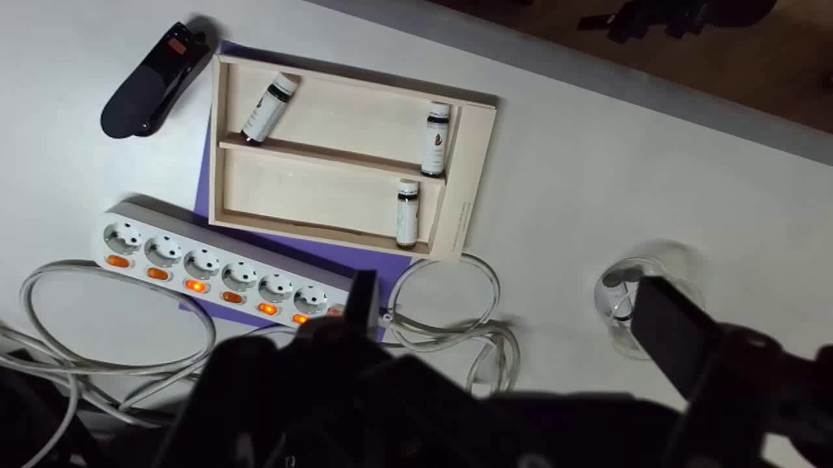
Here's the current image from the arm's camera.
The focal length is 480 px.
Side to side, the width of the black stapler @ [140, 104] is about 5.1 cm.
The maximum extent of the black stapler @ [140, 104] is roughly 12.6 cm.
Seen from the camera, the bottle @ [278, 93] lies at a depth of 48.4 cm.
